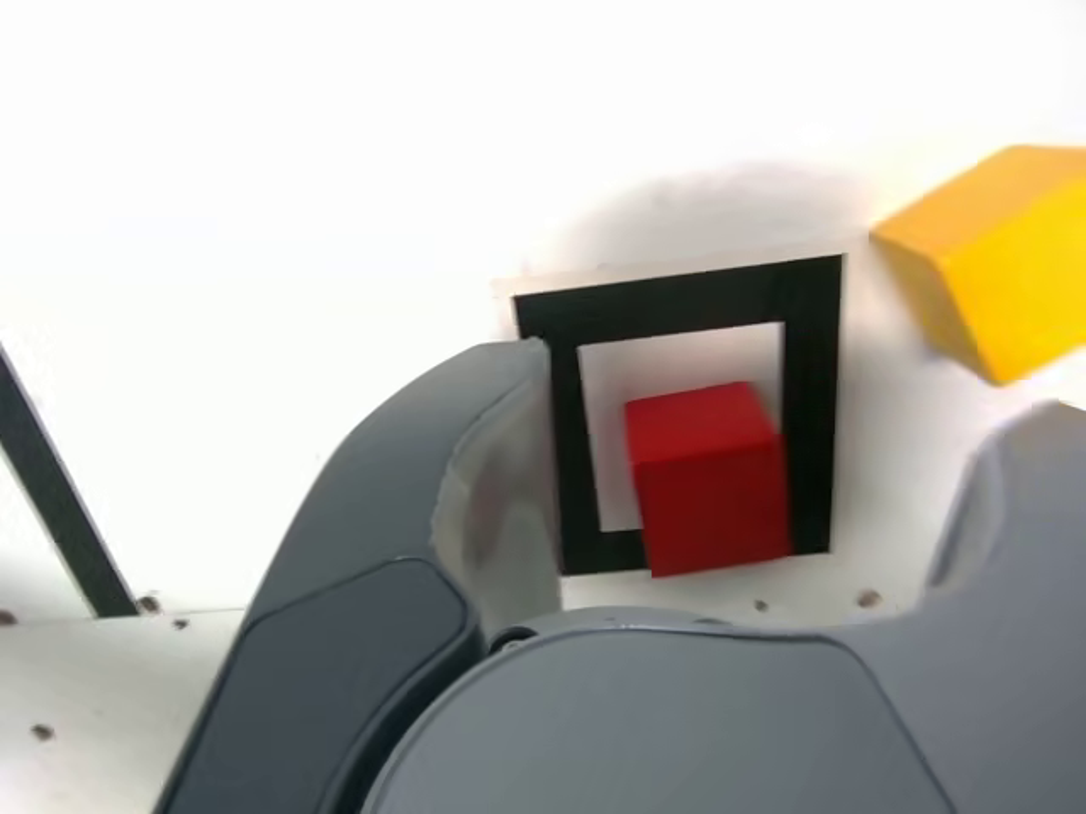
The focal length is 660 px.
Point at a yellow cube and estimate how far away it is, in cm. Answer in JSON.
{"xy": [1008, 256], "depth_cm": 14.8}
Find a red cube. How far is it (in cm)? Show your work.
Location: (710, 475)
Edges: (696, 389), (724, 567)
Size in pixels = sqrt((724 - 696)**2 + (567 - 389)**2) = 180 px
Physical size ~ 5.3 cm
Depth = focal length * physical size / size in pixels = 660 * 5.3 / 180 = 19.4 cm
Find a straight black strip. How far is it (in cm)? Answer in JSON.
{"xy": [60, 502], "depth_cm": 24.1}
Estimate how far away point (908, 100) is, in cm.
17.1
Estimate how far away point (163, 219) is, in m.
0.195
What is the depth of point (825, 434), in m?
0.212
